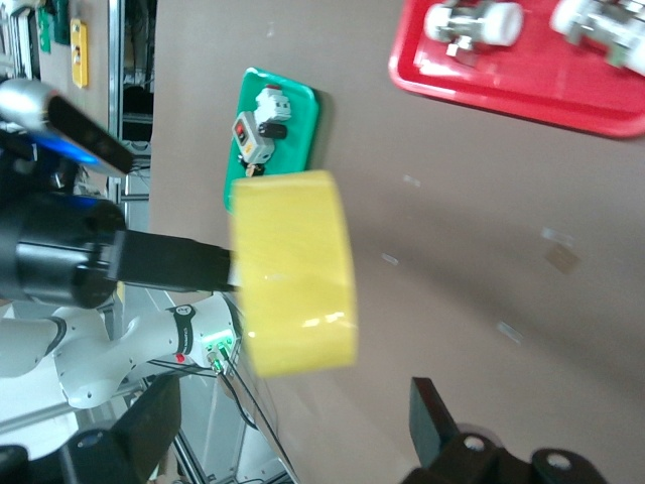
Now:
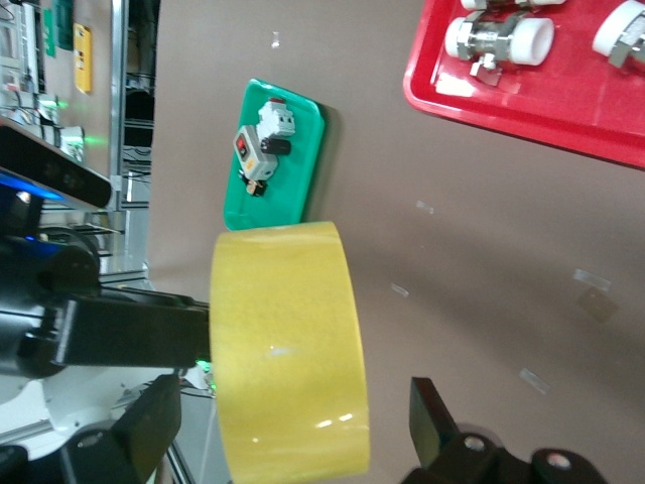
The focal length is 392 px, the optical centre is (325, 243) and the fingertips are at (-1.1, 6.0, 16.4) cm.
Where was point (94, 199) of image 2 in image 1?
[118, 163]
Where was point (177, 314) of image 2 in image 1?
[202, 246]
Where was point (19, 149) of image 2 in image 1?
[68, 117]
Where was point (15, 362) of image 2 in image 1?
[69, 290]
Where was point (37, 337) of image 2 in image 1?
[87, 268]
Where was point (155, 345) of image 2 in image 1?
[185, 271]
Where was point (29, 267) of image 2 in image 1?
[76, 212]
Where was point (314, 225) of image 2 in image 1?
[311, 172]
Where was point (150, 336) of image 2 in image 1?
[181, 264]
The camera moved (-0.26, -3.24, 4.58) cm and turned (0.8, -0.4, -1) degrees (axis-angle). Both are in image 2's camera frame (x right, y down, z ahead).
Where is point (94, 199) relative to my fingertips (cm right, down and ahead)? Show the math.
Same point in image 1: (118, 163)
Lens distortion: small
With the camera's turn undone = (118, 163) rotated by (-0.8, 0.4, 1) degrees = (123, 165)
Shift in y = 165 - 199 = -34 px
Pixels from centre = 165 - 243 = -78 px
Depth = (focal length * move down - pixels from centre * move ahead) / shift = (392 * (-3.24) - (-78) * 4.58) / (-34) = (-1270.08 - (-357.24)) / (-34) = -912.84 / (-34) = 26.8 cm
Right of the camera ≈ -15.9 cm
Down from the camera ≈ -3.1 cm
From the fingertips = (right, down, depth) - fingertips = (-15.9, -3.1, 26.8) - (-1.1, 6.0, 16.4) = (-14.8, -9.1, 10.4) cm
Between the fingers? no
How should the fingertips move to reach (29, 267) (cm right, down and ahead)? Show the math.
Same point in image 1: (76, 212)
Lens distortion: small
With the camera's turn undone = (76, 212) rotated by (-0.8, 0.4, 1) degrees = (81, 213)
Shift in y = 213 - 267 = -54 px
Pixels from centre = 213 - 243 = -30 px
Depth = (focal length * move down - pixels from centre * move ahead) / shift = (392 * (-3.24) - (-30) * 4.58) / (-54) = (-1270.08 - (-137.4)) / (-54) = -1132.68 / (-54) = 21.0 cm
Right of the camera ≈ -16.1 cm
Down from the camera ≈ 1.3 cm
From the fingertips = (right, down, depth) - fingertips = (-16.1, 1.3, 21.0) - (-1.1, 6.0, 16.4) = (-15.0, -4.7, 4.6) cm
Between the fingers? no
